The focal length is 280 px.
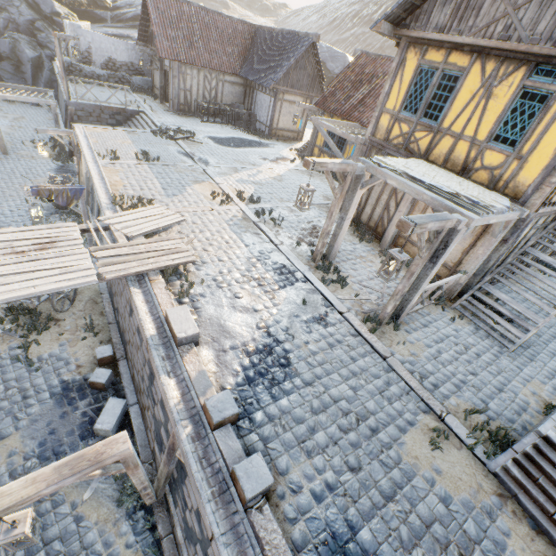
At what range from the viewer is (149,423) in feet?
20.9

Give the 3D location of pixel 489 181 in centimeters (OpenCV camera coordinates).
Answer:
(573, -262, 768)

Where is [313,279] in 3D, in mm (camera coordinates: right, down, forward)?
(985, 51, 7846)

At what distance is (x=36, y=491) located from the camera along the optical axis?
3.35 meters

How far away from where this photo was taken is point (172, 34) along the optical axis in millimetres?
18017

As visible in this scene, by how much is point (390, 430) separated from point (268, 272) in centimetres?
453

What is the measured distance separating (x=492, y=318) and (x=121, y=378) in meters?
10.3

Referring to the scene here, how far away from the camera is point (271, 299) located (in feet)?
22.7

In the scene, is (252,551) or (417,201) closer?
(252,551)

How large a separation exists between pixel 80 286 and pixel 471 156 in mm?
10210

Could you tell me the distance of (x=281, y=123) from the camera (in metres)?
20.0

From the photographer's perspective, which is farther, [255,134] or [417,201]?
[255,134]

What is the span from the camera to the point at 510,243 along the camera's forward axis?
7679 mm

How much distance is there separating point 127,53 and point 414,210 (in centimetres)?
2451

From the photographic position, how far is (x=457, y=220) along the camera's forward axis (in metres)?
5.41

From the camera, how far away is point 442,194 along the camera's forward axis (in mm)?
6295

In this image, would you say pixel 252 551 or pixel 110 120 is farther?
pixel 110 120

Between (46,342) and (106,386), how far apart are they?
2503 millimetres

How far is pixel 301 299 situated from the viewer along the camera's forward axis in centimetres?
717

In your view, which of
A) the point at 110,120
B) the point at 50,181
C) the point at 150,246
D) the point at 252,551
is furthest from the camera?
the point at 110,120

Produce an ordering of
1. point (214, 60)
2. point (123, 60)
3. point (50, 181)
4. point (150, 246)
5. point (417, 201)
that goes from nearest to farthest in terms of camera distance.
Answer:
point (150, 246), point (417, 201), point (50, 181), point (214, 60), point (123, 60)

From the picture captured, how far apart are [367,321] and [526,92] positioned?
261 inches

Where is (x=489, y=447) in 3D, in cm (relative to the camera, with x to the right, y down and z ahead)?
(365, 292, 487)
